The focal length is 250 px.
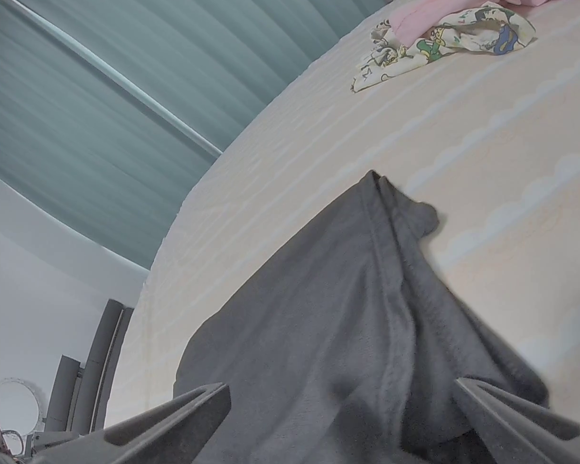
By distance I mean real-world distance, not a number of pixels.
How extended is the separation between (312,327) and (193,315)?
307mm

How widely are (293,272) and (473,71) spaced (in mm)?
289

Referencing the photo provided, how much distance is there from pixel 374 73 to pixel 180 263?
637 millimetres

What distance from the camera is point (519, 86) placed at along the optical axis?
0.478 ft

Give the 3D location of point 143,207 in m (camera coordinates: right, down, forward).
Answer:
(-1.238, -0.230, 1.981)

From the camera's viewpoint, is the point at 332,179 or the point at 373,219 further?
the point at 332,179

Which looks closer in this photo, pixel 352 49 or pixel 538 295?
pixel 538 295

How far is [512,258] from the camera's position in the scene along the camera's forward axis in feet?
0.318

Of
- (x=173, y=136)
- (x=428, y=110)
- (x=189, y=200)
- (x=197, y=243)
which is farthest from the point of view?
(x=173, y=136)

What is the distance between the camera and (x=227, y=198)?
2.039 ft

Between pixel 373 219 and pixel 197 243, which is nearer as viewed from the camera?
pixel 373 219

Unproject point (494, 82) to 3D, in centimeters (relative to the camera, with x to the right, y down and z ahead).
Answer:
(18.8, -15.5, 17.1)

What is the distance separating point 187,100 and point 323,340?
1767 millimetres

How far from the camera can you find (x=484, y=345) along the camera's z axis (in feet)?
0.272

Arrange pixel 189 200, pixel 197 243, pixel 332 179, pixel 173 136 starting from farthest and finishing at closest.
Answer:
1. pixel 173 136
2. pixel 189 200
3. pixel 197 243
4. pixel 332 179

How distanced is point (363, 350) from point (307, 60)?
65.11 inches

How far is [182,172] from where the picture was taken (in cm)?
181.4

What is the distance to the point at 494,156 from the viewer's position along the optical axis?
13.7 cm

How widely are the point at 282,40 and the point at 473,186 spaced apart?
158.6 cm

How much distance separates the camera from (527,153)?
0.382 feet

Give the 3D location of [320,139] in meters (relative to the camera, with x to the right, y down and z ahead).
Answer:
(0.045, -0.147, 0.382)

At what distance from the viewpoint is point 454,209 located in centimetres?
14.2

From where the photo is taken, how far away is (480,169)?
0.142 meters
